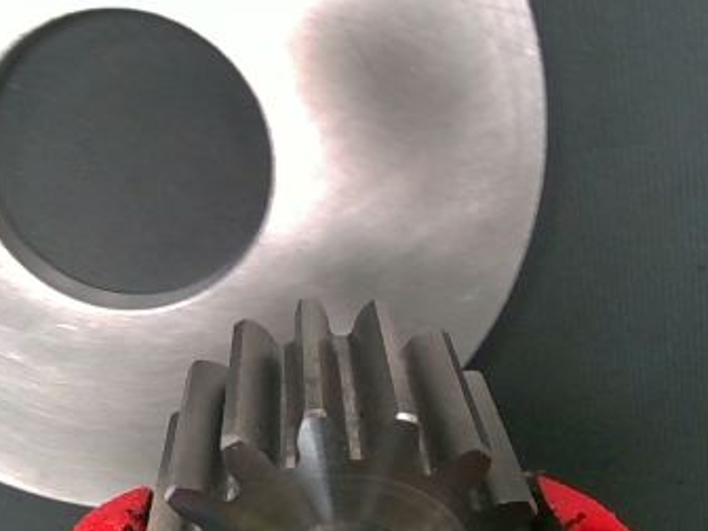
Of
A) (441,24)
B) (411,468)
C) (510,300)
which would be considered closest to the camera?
(411,468)

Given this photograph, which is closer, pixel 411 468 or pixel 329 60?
pixel 411 468

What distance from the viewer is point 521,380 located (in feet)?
0.508

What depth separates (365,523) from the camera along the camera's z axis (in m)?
0.081

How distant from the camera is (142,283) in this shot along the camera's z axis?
143 mm

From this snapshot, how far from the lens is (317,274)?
0.456ft

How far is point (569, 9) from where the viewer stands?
0.133 meters

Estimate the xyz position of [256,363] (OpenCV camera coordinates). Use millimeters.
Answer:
(-11, 11, 90)

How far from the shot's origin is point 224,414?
8.2 centimetres

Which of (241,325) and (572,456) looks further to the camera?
(572,456)

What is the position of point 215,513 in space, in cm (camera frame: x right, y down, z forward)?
(-1.4, 2.5, 7.9)

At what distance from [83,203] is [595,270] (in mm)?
90

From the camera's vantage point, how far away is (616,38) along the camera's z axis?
13.5 centimetres

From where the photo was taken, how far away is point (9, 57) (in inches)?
5.01

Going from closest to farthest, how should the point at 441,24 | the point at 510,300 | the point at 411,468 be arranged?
the point at 411,468, the point at 441,24, the point at 510,300

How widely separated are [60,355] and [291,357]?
0.068m

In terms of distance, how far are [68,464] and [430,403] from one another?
0.091m

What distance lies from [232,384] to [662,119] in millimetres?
91

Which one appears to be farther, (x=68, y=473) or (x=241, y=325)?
(x=68, y=473)

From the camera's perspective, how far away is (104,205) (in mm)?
138

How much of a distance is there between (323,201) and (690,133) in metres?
0.062

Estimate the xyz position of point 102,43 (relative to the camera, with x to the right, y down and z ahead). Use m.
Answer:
(-0.040, -0.036, 0.129)
